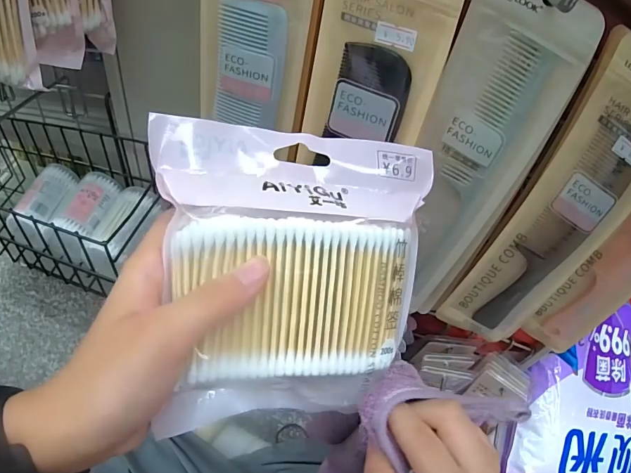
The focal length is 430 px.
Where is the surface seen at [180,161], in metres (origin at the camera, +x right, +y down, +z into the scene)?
(-0.061, -0.035, 0.190)

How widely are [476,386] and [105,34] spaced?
49.3cm

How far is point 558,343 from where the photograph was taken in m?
0.368

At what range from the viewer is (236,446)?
0.493 m

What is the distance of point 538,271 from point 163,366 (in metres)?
0.274

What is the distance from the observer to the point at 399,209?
220 mm

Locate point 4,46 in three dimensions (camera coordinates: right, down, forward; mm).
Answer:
(-169, -118, 183)

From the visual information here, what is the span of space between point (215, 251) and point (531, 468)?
0.547 meters

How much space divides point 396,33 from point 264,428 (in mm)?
552

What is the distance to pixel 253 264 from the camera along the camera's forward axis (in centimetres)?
18.3

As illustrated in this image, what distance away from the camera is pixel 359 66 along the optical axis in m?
0.256

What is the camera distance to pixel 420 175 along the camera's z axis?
235 millimetres

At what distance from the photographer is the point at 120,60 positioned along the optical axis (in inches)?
11.99

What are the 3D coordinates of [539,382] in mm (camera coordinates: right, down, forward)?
(327, 193, 532)

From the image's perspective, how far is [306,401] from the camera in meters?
0.220

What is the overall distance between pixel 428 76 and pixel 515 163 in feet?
0.252

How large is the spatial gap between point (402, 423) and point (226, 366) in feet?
0.302

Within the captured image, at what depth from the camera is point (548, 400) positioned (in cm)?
51.5
